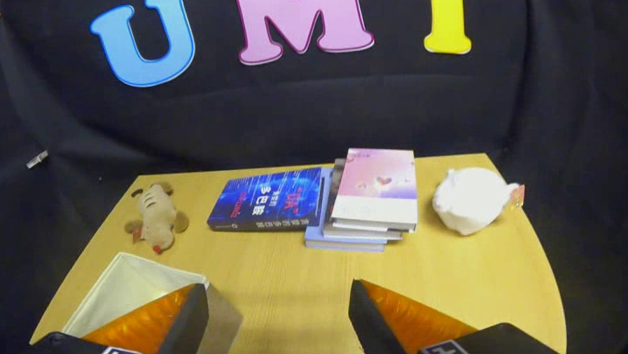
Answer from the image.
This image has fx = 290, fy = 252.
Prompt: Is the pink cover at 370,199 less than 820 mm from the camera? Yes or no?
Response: yes

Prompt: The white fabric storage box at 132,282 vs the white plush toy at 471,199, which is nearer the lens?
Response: the white fabric storage box

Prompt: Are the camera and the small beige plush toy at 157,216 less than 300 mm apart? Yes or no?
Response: no

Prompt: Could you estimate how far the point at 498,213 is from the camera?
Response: 490 mm

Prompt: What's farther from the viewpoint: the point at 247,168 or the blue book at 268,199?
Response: the point at 247,168

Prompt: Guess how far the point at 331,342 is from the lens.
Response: 397 mm

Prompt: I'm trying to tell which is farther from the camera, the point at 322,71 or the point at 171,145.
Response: the point at 171,145

